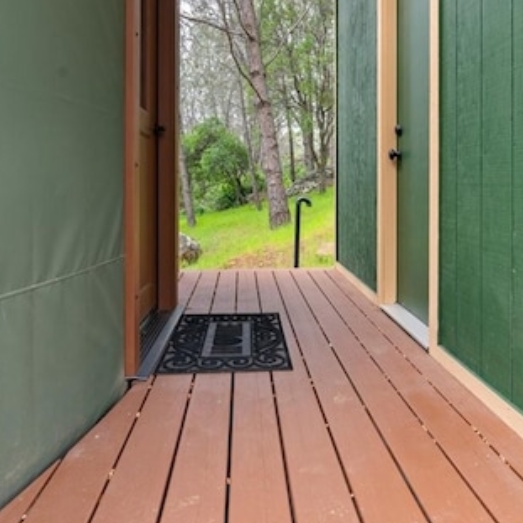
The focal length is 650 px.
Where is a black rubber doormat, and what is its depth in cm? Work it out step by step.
Location: (226, 343)
Opposite edges: (163, 350), (285, 340)
Apparent span = √((285 − 163)² + (350 − 340)²) = 122 px
Actual span ≈ 50.6 cm
Distance = focal length × actual span ÷ apparent span = 650 × 50.6 ÷ 122 = 269.6 cm
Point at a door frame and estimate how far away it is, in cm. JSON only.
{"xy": [163, 108], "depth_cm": 311.6}
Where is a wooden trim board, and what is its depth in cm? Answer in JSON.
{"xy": [128, 120], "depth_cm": 231.5}
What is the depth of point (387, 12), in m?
3.37
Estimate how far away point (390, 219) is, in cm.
331.6
